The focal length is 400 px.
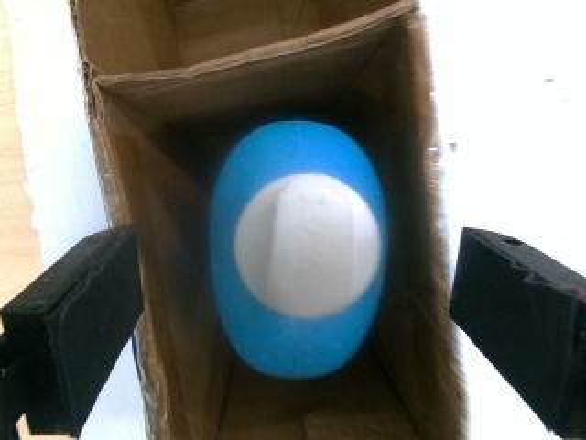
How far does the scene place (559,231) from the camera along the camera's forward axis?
0.291 meters

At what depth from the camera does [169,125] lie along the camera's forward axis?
0.586 ft

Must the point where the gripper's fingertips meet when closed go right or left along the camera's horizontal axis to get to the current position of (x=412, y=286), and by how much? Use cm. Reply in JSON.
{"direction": "right", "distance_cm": 4.1}

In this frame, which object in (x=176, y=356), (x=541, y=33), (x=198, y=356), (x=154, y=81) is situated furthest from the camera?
(x=541, y=33)

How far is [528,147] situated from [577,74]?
0.057m

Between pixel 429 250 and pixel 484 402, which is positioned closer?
pixel 429 250

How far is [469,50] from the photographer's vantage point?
279mm

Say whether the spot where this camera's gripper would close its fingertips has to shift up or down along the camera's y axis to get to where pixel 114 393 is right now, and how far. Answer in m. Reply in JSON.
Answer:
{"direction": "down", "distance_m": 0.127}

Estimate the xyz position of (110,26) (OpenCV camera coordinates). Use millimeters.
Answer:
(-63, -67, 132)

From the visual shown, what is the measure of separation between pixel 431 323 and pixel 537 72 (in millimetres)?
235

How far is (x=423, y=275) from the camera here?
0.424ft

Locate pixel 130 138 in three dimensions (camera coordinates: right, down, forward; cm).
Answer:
(-5.5, -2.8, 13.0)

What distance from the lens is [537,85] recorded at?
28.3 centimetres

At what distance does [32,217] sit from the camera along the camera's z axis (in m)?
0.275

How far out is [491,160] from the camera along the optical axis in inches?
11.23

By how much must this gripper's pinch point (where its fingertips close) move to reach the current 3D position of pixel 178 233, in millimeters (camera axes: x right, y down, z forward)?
(-49, -1, 54)

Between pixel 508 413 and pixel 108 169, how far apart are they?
319mm

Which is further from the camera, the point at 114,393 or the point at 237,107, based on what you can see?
the point at 114,393

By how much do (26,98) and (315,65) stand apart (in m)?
0.242

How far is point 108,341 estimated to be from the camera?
0.078 m

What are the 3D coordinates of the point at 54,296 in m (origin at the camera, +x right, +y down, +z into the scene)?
(-0.040, 0.013, 0.062)

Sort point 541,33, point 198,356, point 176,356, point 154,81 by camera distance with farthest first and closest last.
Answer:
1. point 541,33
2. point 198,356
3. point 176,356
4. point 154,81

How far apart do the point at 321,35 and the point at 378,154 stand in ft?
0.181

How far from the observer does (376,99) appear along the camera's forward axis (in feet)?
0.488

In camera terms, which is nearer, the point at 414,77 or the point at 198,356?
the point at 414,77

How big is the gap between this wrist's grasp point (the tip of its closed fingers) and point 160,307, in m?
0.053

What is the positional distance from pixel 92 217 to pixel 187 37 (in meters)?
0.142
